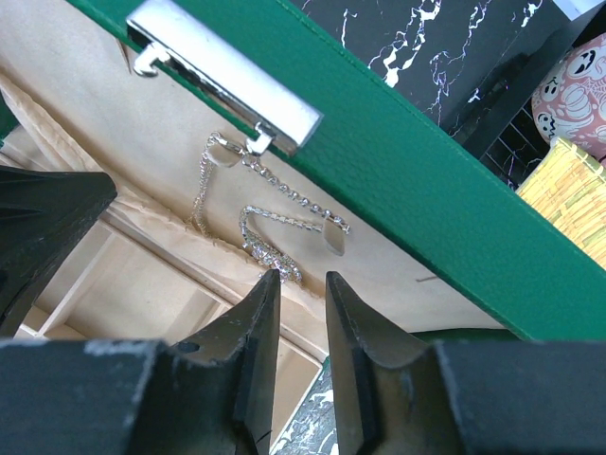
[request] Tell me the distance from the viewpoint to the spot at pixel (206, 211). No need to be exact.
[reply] 0.17 metres
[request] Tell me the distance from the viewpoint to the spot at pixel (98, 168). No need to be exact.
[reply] 0.18 metres
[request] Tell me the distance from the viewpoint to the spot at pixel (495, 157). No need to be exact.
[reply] 0.33 metres
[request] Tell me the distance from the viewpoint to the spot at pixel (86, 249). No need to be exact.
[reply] 0.25 metres
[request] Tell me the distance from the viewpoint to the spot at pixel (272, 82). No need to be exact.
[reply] 0.06 metres
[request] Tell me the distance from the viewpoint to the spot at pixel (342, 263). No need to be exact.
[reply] 0.15 metres
